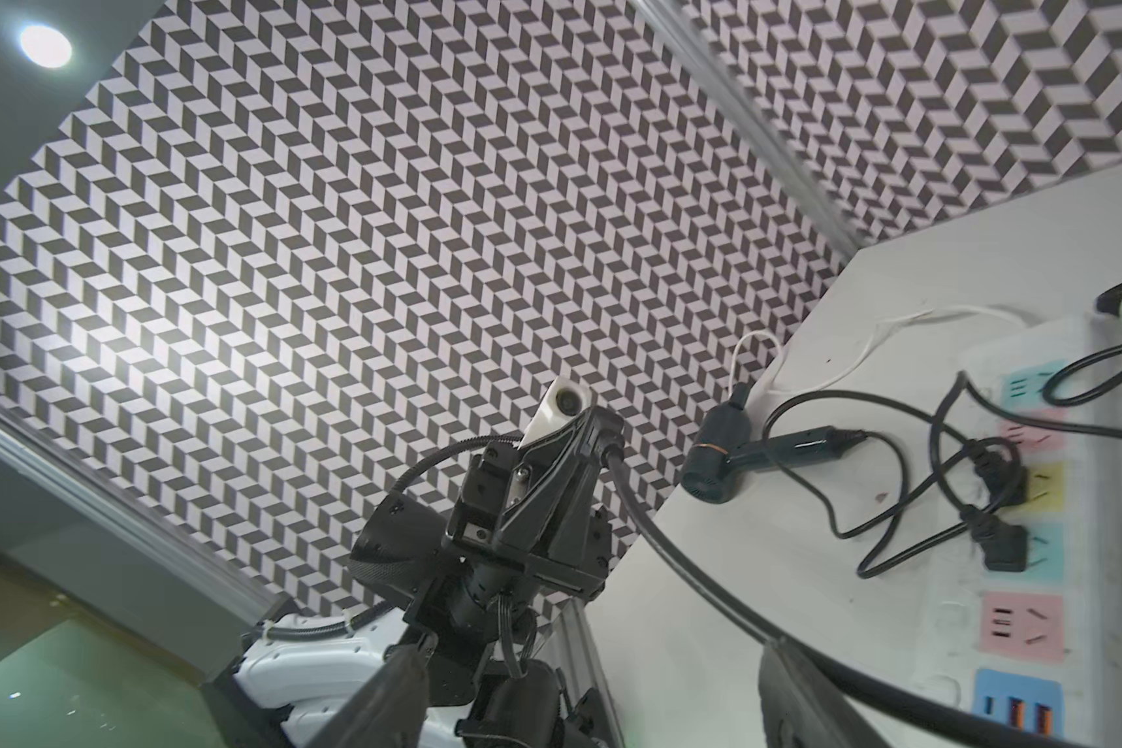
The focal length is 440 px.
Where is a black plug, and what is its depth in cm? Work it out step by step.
Location: (999, 537)
Edges: (984, 564), (1000, 518)
Size in pixels = √((1000 - 984)² + (564 - 518)²) = 49 px
Real size ≈ 2.7 cm
Depth = focal length · real size / size in pixels = 440 · 2.7 / 49 = 24.2 cm
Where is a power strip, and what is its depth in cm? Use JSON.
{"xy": [1021, 657], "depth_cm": 22.0}
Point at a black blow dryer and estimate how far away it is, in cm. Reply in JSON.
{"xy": [725, 453], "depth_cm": 54.0}
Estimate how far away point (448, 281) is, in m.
0.65
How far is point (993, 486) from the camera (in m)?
0.27
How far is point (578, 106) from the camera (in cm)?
65.9
